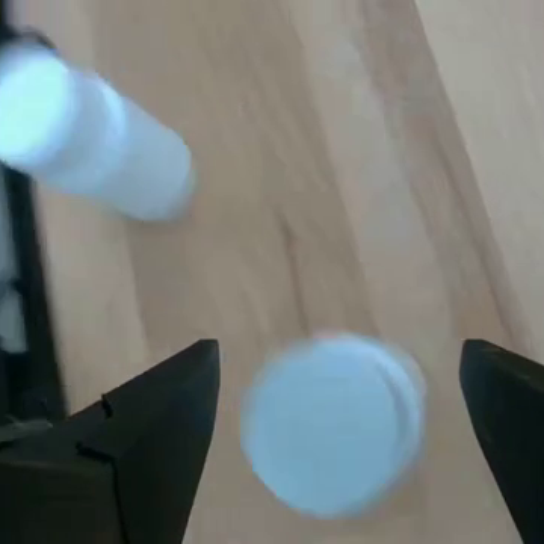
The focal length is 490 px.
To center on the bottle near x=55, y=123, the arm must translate left.
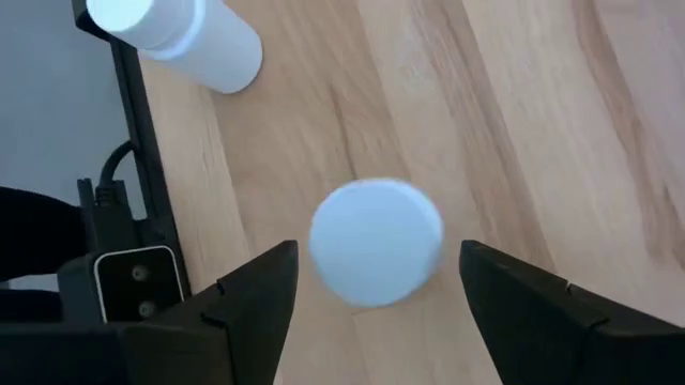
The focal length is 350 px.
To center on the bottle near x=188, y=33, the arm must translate left.
